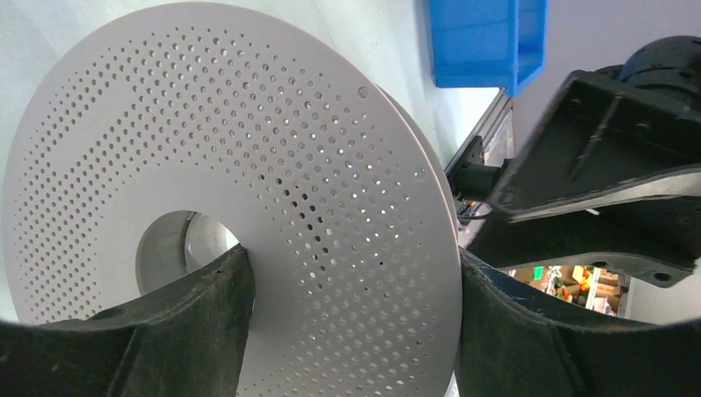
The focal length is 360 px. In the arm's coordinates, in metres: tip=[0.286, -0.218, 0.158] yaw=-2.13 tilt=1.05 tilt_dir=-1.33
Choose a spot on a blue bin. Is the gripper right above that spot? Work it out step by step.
Blue bin: pixel (488, 32)
Going straight down, the gripper lands at: (180, 199)
Offset right in the picture ≈ 0.355 m
Offset up in the picture ≈ 0.161 m
Picture right, in the arm's axes = (cos(yaw), sin(yaw)) = (cos(-2.13), sin(-2.13)) = (-0.531, -0.848)
Picture up, in the arm's axes = (-sin(yaw), cos(yaw)) = (0.848, -0.531)
Move = offset right × picture right + offset up × picture up = 0.355 × (-0.531, -0.848) + 0.161 × (0.848, -0.531) = (-0.052, -0.387) m
Target = tip + move = (0.286, -0.218) + (-0.052, -0.387) = (0.234, -0.605) m
Distance to move = √((-0.052)² + (-0.387)²) = 0.390 m
Lined up (within 0.02 m)? 0.390 ≥ 0.02, so no
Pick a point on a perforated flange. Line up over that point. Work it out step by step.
Perforated flange: pixel (200, 113)
Going straight down, the gripper lands at: (180, 199)
Offset right in the picture ≈ -0.047 m (as if seen from straight overhead; perspective puts the point's pixel right of the landing spot)
Offset up in the picture ≈ 0.053 m
Picture right, in the arm's axes = (cos(yaw), sin(yaw)) = (cos(-2.13), sin(-2.13)) = (-0.531, -0.848)
Picture up, in the arm's axes = (-sin(yaw), cos(yaw)) = (0.848, -0.531)
Move = offset right × picture right + offset up × picture up = -0.047 × (-0.531, -0.848) + 0.053 × (0.848, -0.531) = (0.070, 0.012) m
Target = tip + move = (0.286, -0.218) + (0.070, 0.012) = (0.356, -0.206) m
Distance to move = √(0.070² + 0.012²) = 0.071 m
Already lined up (within 0.02 m)? 0.071 ≥ 0.02, so no
